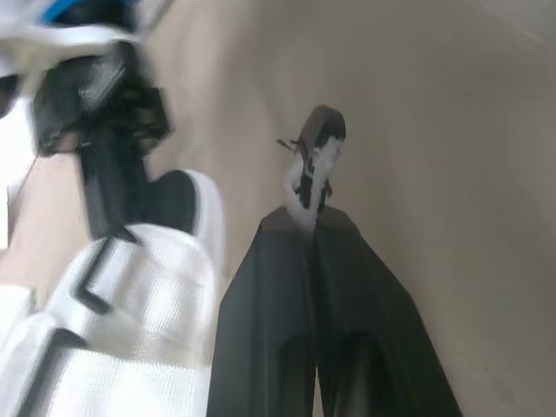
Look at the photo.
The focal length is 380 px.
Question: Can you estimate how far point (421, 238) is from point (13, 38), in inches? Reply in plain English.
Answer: The distance from point (13, 38) to point (421, 238) is 6.6 in.

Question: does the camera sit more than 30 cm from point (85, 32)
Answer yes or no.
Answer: no

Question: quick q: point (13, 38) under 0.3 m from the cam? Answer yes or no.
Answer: yes

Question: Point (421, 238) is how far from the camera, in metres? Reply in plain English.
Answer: Point (421, 238) lies at roughly 0.117 m from the camera.

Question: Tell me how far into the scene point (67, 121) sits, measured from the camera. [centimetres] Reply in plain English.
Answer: The range from the camera to point (67, 121) is 16.2 cm.

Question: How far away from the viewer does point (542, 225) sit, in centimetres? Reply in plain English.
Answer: The distance from the camera to point (542, 225) is 9.8 cm.

